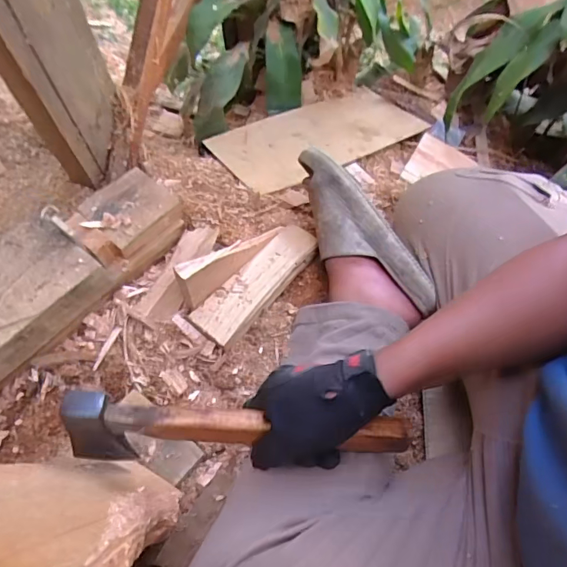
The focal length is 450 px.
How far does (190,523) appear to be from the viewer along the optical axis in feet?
1.58

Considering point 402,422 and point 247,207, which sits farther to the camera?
point 247,207

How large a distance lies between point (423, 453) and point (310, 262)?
0.32m

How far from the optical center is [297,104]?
1.02 meters

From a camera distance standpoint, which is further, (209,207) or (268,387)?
(209,207)

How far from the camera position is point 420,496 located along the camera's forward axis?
16.09 inches

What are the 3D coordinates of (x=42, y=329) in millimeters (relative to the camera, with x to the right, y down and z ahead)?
(-284, 59, 557)

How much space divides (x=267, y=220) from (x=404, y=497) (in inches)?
18.45

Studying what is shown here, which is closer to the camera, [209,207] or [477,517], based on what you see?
[477,517]

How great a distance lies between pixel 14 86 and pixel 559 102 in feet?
2.84

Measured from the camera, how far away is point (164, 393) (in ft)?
1.87

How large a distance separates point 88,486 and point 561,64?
3.030ft

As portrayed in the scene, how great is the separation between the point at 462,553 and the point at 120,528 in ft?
0.95

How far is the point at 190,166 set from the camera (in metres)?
0.86

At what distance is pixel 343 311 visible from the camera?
578 mm

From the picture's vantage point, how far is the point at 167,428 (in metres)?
0.40

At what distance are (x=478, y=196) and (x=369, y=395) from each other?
338mm

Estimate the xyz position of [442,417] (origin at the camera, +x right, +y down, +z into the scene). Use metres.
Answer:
(0.213, 0.181, 0.560)

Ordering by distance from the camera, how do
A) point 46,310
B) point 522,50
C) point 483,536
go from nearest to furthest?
point 483,536, point 46,310, point 522,50

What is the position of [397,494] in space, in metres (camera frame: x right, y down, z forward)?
(0.114, 0.208, 0.410)

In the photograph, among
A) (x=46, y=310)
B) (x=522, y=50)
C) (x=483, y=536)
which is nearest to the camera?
(x=483, y=536)

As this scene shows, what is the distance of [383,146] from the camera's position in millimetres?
865

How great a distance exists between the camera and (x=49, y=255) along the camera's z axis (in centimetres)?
57.1
